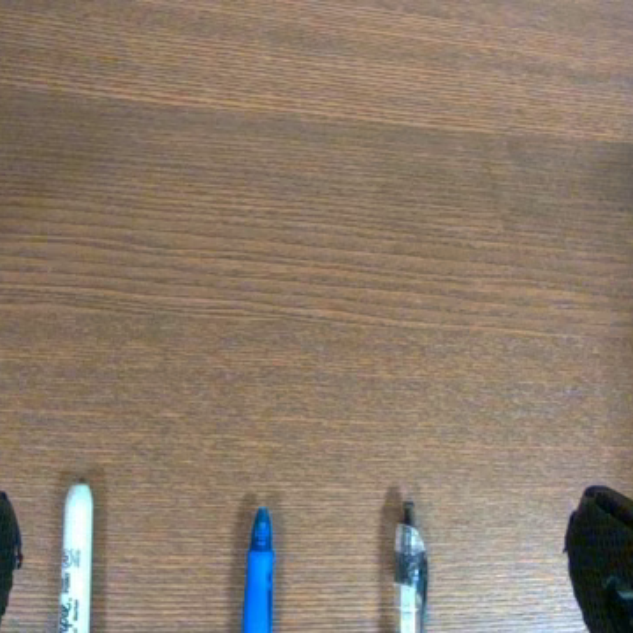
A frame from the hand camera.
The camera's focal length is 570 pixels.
(1) After the wrist spins the camera half a turn around its viewing axis, where would the marker @ (80, 498) be relative to the blue pen @ (259, 556): left or right?
A: right
B: left
Solution: A
(2) If the robot visits the marker @ (80, 498) first and then the blue pen @ (259, 556), which way does it travel between them, left or right?
A: left
B: right
Solution: B
